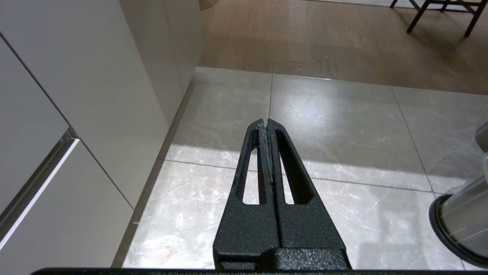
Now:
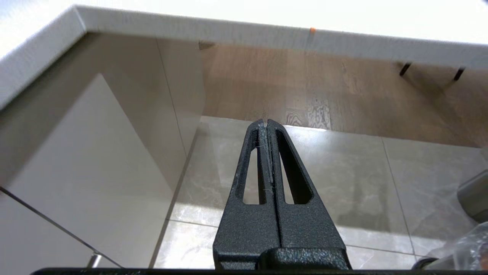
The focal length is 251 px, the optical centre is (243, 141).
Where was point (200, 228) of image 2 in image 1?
[197, 167]
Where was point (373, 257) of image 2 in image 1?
[387, 194]
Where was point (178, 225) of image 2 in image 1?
[174, 164]
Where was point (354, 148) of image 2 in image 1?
[363, 96]
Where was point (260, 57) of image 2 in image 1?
[260, 17]
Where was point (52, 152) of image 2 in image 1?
out of view
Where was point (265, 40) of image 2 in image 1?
out of view
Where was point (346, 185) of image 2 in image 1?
[356, 128]
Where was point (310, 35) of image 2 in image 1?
out of view
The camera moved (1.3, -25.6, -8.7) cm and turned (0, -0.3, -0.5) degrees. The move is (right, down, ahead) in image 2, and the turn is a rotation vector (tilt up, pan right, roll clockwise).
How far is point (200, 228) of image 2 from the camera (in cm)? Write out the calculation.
In image 1: (197, 167)
Lens distortion: small
With the camera's turn undone = (197, 167) rotated by (0, 0.3, 0.5) degrees = (198, 167)
Disparity in y = 167 − 228 = -61 px
Pixels from centre = 167 − 141 = 26 px
Depth = (focal length × move down − pixels from centre × move ahead) / disparity = (251 × (-25.6) − 26 × (-8.7)) / (-61) = (-6425.6 − (-226.2)) / (-61) = -6199.4 / (-61) = 101.6 cm
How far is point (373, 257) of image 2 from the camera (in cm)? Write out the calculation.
In image 1: (387, 194)
Lens distortion: small
With the camera's turn undone = (387, 194) rotated by (0, 0.3, 0.5) degrees = (388, 195)
Disparity in y = 195 − 257 = -62 px
Pixels from centre = 195 − 141 = 54 px
Depth = (focal length × move down − pixels from centre × move ahead) / disparity = (251 × (-25.6) − 54 × (-8.7)) / (-62) = (-6425.6 − (-469.8)) / (-62) = -5955.8 / (-62) = 96.1 cm
